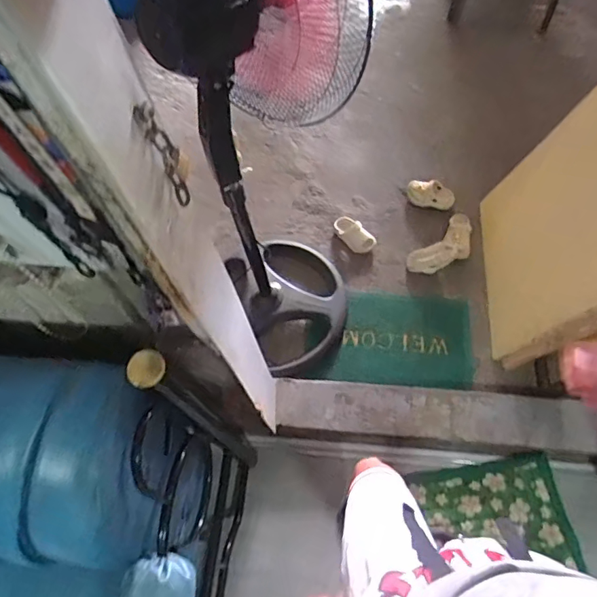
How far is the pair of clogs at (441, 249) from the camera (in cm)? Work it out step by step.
Endpoints: (409, 272), (469, 218)
Physical span ≈ 26.8 cm
Span in pixels = √((469 - 409)² + (272 - 218)²) = 81 px
Focal length ≈ 490 px
Distance from the camera = focal length · physical span / span in pixels = 490 · 26.8 / 81 = 162.1 cm
